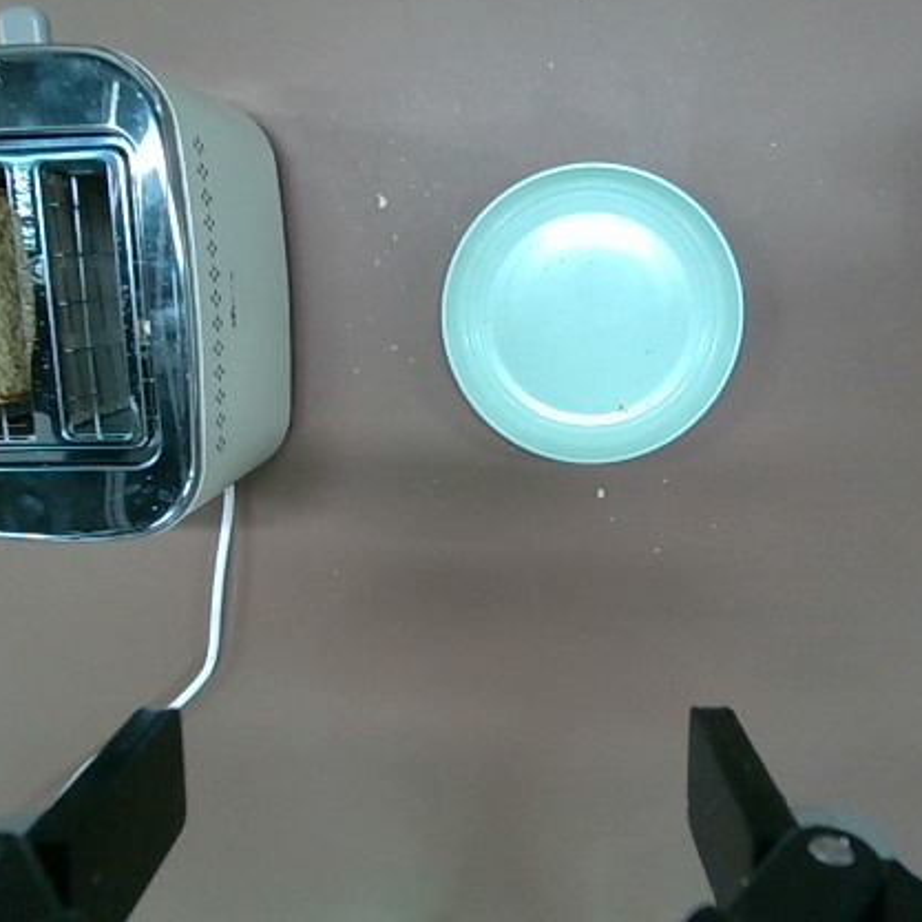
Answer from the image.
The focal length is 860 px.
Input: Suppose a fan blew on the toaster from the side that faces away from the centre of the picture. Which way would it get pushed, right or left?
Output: right
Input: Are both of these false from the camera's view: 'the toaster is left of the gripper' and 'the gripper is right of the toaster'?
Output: no
